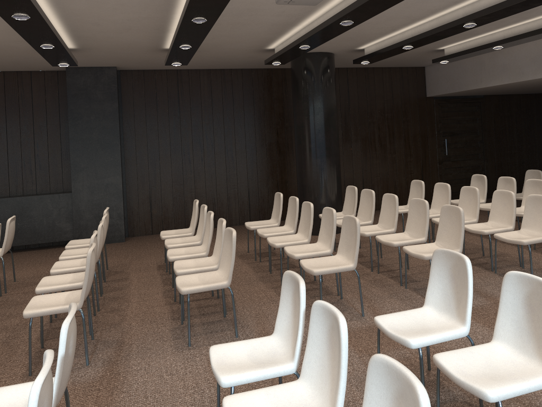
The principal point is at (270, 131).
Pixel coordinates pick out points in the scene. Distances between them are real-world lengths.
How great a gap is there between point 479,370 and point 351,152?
770 centimetres

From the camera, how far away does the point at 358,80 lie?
10151mm

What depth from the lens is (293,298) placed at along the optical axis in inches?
111

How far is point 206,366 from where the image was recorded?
3.55m

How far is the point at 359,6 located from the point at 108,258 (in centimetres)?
534

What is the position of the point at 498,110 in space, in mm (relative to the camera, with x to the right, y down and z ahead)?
(5496, -513, 11189)

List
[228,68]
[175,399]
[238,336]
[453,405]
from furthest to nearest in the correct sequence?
[228,68]
[238,336]
[175,399]
[453,405]

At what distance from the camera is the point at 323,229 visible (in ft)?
17.6

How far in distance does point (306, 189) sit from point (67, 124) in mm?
4493

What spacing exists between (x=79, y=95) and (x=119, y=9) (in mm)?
3793

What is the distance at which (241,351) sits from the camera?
2777 millimetres

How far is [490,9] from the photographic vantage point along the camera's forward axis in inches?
195

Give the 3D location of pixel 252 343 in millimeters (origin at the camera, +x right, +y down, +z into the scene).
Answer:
(-112, 1299, 2855)

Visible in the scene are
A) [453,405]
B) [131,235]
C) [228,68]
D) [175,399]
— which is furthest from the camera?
[228,68]

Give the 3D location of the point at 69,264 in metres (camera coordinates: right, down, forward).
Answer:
(-2.21, 1.46, 5.09)

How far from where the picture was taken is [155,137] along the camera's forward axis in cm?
890

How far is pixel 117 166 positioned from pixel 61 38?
3.51 m

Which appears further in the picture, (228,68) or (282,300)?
(228,68)

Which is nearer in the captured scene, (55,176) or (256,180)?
(55,176)

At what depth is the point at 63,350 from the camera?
2.21m

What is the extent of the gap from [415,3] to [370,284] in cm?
323

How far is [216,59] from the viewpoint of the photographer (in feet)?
26.7

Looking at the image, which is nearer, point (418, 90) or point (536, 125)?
point (418, 90)
